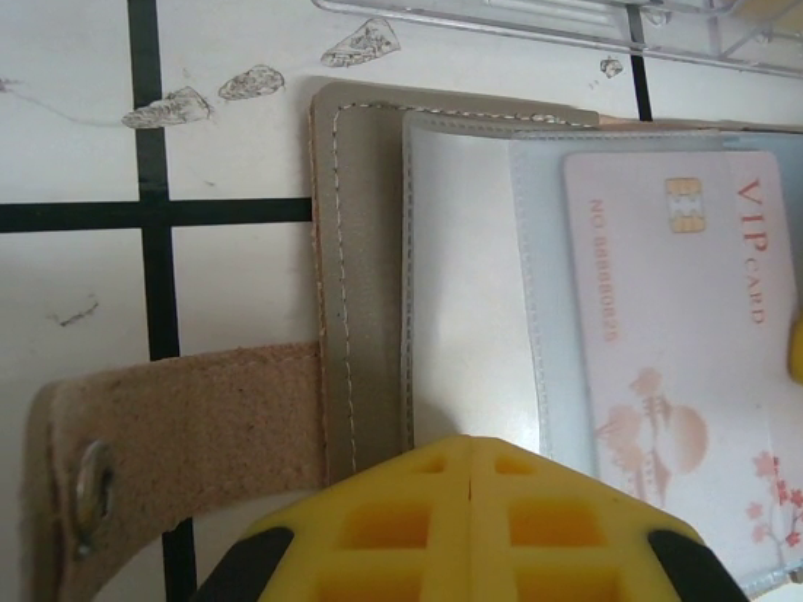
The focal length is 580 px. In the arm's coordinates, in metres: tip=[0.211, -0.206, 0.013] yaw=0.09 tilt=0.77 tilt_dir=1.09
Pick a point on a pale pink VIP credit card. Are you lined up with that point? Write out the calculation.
Pale pink VIP credit card: pixel (706, 433)
Where the gripper would land, going straight down: (454, 459)
Gap right in the picture: about 0.050 m
Gap up in the picture: about 0.002 m
Picture right, in the arm's axes = (cos(yaw), sin(yaw)) = (cos(0.09), sin(0.09)) = (0.996, 0.090)
Picture up, in the arm's axes = (-sin(yaw), cos(yaw)) = (-0.090, 0.996)
Move = gap right * picture right + gap up * picture up = 0.050 * (0.996, 0.090) + 0.002 * (-0.090, 0.996) = (0.050, 0.006) m
Target = tip + move = (0.211, -0.206) + (0.050, 0.006) = (0.261, -0.200) m
Length of the move = sqrt(0.050^2 + 0.006^2) = 0.050 m
Lined up (within 0.02 m)? 0.050 >= 0.02, so no
